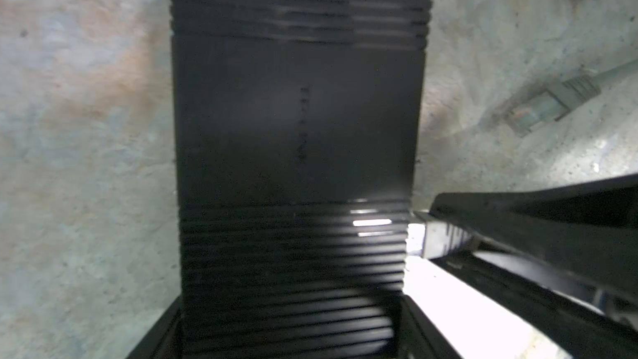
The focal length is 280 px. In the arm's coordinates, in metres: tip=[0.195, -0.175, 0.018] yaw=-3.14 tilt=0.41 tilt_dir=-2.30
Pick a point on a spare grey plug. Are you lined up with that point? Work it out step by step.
Spare grey plug: pixel (546, 102)
Where the gripper would land: (285, 309)
Gap right in the image ≈ 0.120 m
Gap up in the image ≈ 0.063 m
Image right, in the arm's axes = (cos(yaw), sin(yaw)) = (cos(-3.14), sin(-3.14)) = (-1.000, -0.002)
Image up, in the arm's axes = (-sin(yaw), cos(yaw)) = (0.002, -1.000)
Move = gap right * image right + gap up * image up = 0.120 * (-1.000, -0.002) + 0.063 * (0.002, -1.000) = (-0.120, -0.063) m
New position = tip + move = (0.195, -0.175) + (-0.120, -0.063) = (0.075, -0.238) m
Distance to move = sqrt((-0.120)^2 + (-0.063)^2) = 0.136 m
Lined up (within 0.02 m)? 0.136 >= 0.02, so no
